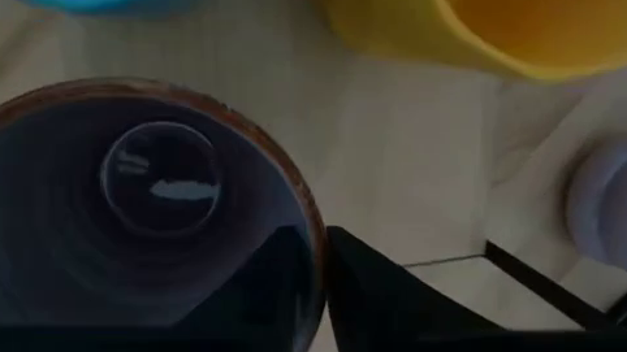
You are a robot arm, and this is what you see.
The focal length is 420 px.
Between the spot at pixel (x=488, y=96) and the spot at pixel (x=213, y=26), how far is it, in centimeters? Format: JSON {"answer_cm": 13.5}
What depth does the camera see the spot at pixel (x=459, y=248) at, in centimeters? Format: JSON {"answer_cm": 23.0}
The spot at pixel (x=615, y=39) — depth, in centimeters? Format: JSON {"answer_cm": 11.1}
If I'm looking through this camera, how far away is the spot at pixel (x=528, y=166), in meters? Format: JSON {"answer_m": 0.282}
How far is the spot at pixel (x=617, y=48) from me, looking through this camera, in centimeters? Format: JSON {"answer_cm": 10.9}
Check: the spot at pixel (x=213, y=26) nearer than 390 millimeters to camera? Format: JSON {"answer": true}
